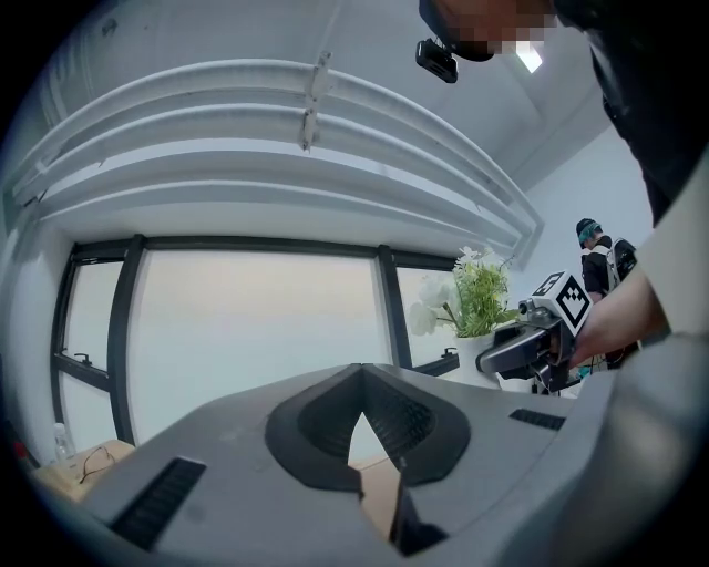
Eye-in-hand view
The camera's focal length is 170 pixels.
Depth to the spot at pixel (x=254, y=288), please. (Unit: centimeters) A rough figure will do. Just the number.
81
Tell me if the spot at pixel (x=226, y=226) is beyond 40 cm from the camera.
Yes
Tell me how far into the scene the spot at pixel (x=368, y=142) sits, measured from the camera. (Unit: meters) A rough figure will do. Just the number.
0.64
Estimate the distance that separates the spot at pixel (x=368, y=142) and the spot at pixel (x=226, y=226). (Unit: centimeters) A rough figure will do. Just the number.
82
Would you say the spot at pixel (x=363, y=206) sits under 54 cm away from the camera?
No
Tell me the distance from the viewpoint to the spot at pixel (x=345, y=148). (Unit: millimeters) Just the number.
658
